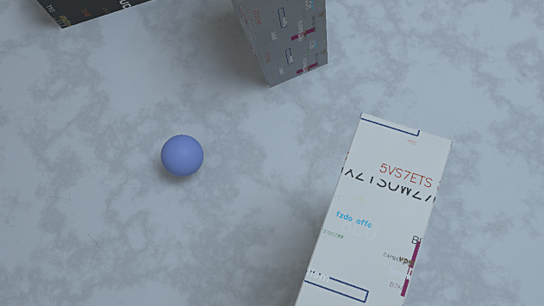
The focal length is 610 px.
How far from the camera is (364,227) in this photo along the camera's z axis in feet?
1.15

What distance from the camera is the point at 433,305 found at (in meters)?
0.54

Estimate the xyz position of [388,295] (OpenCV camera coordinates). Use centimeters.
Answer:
(6.5, 7.9, 33.8)

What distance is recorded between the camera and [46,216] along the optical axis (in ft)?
1.97

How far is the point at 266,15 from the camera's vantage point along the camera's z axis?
0.49m

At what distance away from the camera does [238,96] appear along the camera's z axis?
616 mm

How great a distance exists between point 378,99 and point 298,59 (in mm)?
90

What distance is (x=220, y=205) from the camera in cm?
58.5

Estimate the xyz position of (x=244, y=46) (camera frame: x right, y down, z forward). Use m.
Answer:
(-0.028, -0.110, 0.632)

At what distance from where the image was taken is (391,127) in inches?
14.42

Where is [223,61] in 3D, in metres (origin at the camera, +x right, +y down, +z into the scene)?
(-0.049, -0.093, 0.629)

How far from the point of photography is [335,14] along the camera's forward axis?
2.073 feet

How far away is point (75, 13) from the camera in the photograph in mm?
641
